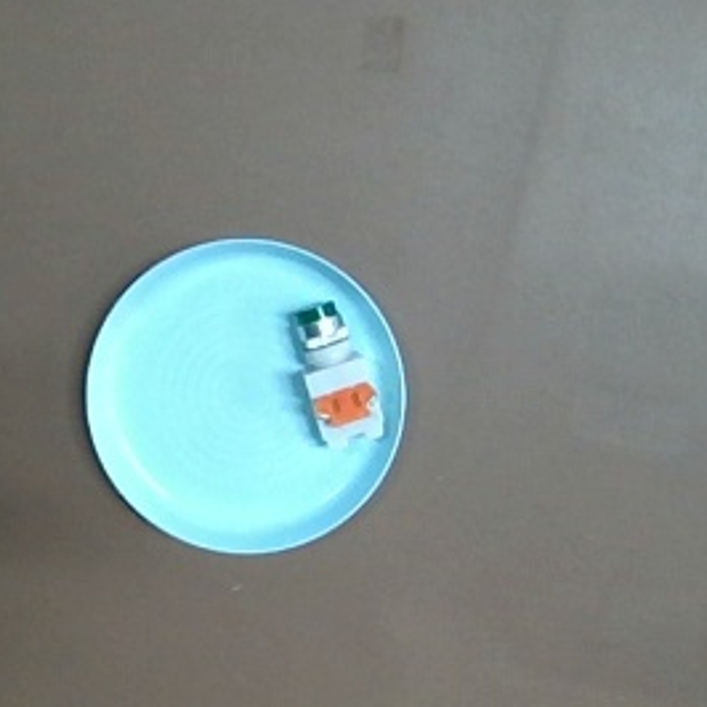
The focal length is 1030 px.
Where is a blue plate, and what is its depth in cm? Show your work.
Pixel: (208, 447)
Opposite edges: (89, 396), (405, 396)
Apparent size = 405 − 89 = 316 px
True size ≈ 18.4 cm
Depth = focal length × true size / apparent size = 1030 × 18.4 / 316 = 60.0 cm
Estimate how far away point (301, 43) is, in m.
0.571
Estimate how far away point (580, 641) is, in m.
0.632
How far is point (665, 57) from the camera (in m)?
0.567
